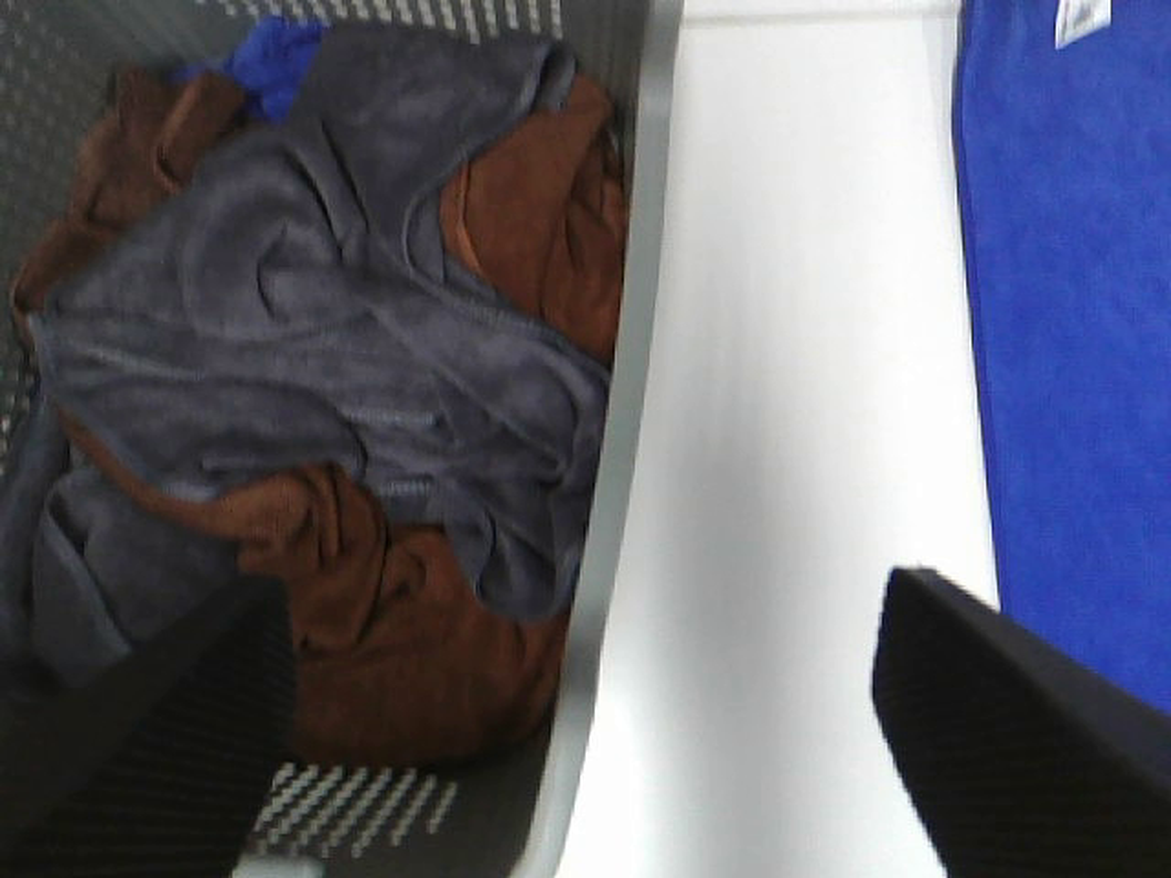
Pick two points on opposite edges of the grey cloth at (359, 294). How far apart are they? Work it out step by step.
Real size ≈ 20.7 cm
Edge pixels: (299, 464), (452, 39)
Apparent size = √((452 - 299)² + (464 - 39)²) = 452 px
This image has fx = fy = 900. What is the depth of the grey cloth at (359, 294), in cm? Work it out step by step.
Depth = focal length × real size / apparent size = 900 × 20.7 / 452 = 41.2 cm
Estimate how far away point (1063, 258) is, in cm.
44.4
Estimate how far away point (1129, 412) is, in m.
0.431
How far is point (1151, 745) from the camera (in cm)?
7.7
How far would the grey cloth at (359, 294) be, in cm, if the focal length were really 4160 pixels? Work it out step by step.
Depth = focal length × real size / apparent size = 4160 × 20.7 / 452 = 190.5 cm
